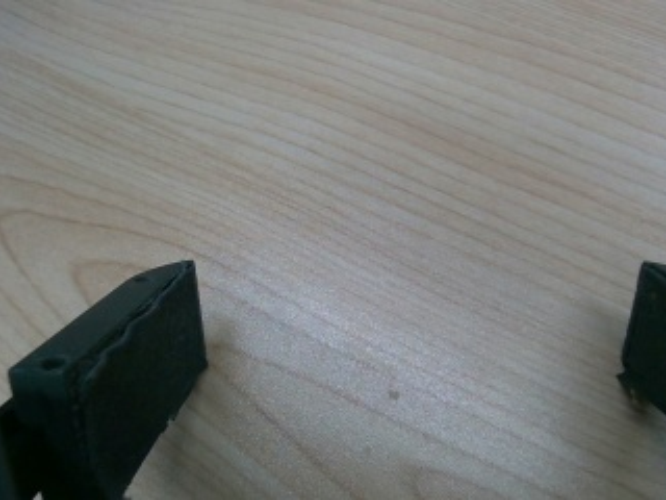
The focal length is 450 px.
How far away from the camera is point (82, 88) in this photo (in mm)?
140

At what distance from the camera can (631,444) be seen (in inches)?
3.27

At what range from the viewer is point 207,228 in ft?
0.374

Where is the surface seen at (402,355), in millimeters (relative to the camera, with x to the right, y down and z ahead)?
(15, 22, 96)

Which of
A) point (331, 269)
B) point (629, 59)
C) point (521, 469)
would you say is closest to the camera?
point (521, 469)

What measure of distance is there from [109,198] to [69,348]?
7.1cm

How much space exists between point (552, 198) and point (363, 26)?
0.270 feet

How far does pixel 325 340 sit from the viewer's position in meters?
0.099

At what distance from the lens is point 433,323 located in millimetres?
98

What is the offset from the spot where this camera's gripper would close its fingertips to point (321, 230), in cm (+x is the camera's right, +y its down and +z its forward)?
(-2.1, -1.1, 0.0)

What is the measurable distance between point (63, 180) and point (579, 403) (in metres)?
0.135

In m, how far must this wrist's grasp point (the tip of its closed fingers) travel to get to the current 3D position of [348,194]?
0.025

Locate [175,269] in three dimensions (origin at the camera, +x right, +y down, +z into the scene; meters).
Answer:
(-0.027, 0.003, 0.080)

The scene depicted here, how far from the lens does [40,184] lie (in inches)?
4.89

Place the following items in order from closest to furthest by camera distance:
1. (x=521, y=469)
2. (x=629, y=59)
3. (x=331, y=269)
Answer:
(x=521, y=469)
(x=331, y=269)
(x=629, y=59)

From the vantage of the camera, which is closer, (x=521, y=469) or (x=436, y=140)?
(x=521, y=469)

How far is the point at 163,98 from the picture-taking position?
136 mm

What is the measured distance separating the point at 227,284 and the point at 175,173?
3.6 centimetres

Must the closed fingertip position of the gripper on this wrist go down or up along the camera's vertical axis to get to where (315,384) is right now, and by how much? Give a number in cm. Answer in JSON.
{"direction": "down", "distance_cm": 2.1}

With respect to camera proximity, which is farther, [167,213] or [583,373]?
[167,213]

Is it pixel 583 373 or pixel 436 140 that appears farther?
pixel 436 140

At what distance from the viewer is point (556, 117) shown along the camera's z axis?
0.121 meters

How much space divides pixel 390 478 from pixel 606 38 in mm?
142

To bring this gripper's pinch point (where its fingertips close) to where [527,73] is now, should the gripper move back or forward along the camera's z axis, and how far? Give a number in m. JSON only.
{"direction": "forward", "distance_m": 0.019}

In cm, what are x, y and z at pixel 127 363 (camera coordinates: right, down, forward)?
(-2.8, 1.6, 6.4)

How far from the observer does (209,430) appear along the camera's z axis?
0.093 meters

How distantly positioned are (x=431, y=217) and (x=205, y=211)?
0.186ft
